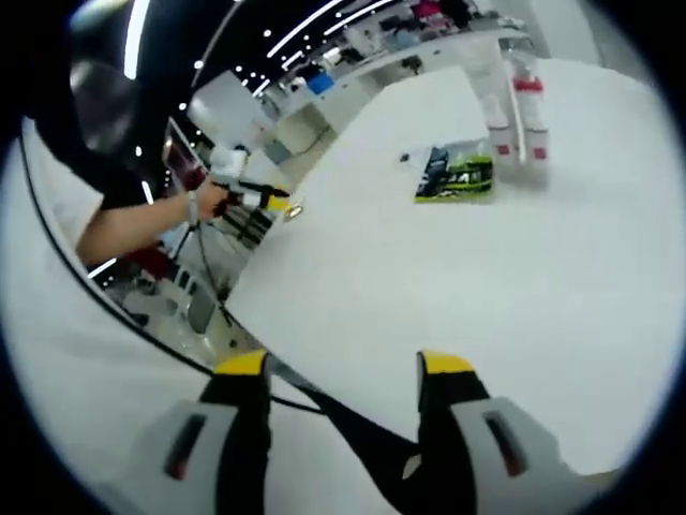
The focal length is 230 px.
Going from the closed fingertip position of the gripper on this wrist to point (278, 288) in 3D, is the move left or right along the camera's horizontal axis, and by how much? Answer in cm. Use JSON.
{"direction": "left", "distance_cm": 12.9}

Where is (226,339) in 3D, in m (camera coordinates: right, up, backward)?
(-0.827, -0.591, -1.341)

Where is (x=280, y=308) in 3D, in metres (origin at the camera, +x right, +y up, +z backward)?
(-0.104, -0.086, -0.347)

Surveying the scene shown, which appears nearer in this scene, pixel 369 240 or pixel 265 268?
pixel 369 240

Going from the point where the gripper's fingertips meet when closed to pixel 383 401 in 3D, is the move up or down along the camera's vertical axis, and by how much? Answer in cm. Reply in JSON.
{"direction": "down", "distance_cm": 8.4}

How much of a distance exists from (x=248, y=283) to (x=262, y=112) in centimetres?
425.7

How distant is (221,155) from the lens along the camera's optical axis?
13.86 inches

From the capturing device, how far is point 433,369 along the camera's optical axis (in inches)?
3.22

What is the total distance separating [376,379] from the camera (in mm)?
198

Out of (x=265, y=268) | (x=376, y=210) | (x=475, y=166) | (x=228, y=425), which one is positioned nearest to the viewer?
(x=228, y=425)

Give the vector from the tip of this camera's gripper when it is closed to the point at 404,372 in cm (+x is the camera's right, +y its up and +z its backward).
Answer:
(4.6, -5.6, -5.9)

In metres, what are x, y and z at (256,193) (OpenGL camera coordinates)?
(-0.179, 0.126, -0.423)

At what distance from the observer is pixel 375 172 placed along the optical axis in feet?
1.381

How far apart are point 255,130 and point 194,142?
1.686 meters

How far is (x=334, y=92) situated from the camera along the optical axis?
2.213 metres

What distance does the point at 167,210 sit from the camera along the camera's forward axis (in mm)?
348

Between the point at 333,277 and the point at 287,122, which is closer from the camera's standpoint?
the point at 333,277

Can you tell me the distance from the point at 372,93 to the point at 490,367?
2.885 metres

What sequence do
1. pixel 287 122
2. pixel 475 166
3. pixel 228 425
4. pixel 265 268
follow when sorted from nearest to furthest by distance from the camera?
pixel 228 425 → pixel 475 166 → pixel 265 268 → pixel 287 122

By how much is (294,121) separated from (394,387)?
12.567 ft

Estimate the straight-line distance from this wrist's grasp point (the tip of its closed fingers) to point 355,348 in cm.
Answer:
11.6

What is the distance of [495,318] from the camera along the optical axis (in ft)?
0.541

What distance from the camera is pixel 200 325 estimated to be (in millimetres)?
1110

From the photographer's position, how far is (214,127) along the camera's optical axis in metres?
3.409

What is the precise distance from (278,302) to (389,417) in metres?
0.257

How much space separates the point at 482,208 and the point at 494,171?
74 mm

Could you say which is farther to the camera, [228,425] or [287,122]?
[287,122]
